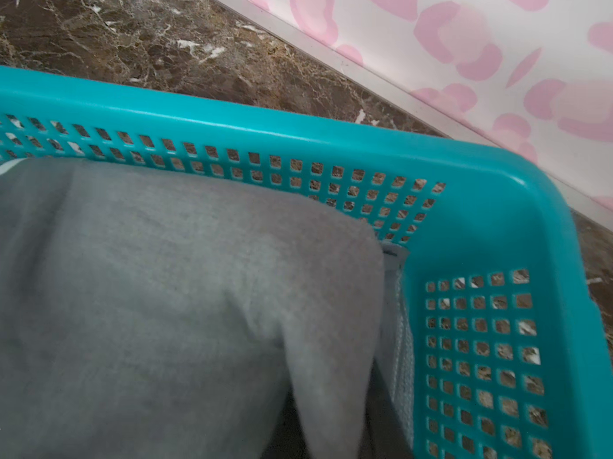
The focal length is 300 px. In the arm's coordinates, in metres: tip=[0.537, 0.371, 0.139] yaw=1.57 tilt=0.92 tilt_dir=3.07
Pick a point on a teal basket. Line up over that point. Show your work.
Teal basket: pixel (514, 387)
Where the gripper would land: (313, 356)
Gap right in the image ≈ 0.088 m
Gap up in the image ≈ -0.009 m
Image right, in the arm's axes = (cos(yaw), sin(yaw)) = (cos(1.57), sin(1.57)) = (0.001, 1.000)
Image up, in the arm's axes = (-sin(yaw), cos(yaw)) = (-1.000, 0.001)
Move = gap right × image right + gap up × image up = 0.088 × (0.001, 1.000) + (-0.009) × (-1.000, 0.001) = (0.009, 0.088) m
Target = tip + move = (0.537, 0.371) + (0.009, 0.088) = (0.546, 0.459) m
Length of the move = √(0.009² + 0.088²) = 0.088 m
Lined up already (within 0.02 m)? 0.088 ≥ 0.02, so no
